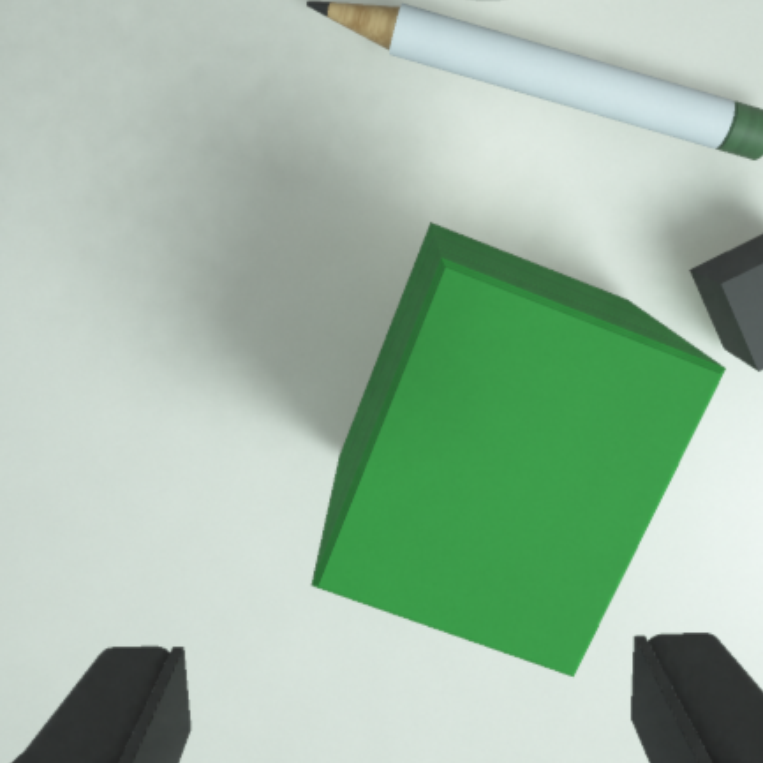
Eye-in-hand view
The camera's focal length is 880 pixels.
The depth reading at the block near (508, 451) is 16.4 cm.
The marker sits 20.8 cm from the camera.
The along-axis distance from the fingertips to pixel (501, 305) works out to 5.4 cm.
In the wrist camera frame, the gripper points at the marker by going up.
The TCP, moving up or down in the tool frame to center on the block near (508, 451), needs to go 1.3 cm up.
